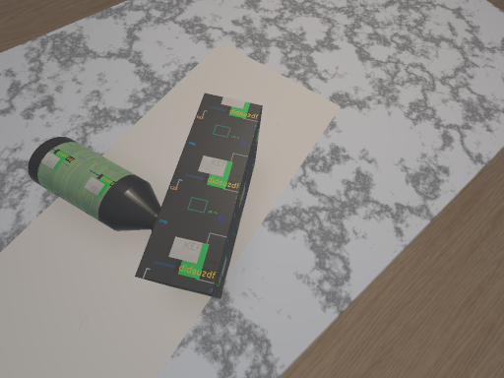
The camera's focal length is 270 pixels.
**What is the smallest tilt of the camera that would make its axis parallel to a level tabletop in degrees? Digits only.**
67

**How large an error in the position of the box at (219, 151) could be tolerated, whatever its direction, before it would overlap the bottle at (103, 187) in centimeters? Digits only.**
1.2

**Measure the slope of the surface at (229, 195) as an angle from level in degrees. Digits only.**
0

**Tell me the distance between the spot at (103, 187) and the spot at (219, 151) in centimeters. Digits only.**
14.4

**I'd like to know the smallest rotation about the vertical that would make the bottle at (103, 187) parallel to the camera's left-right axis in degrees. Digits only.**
29

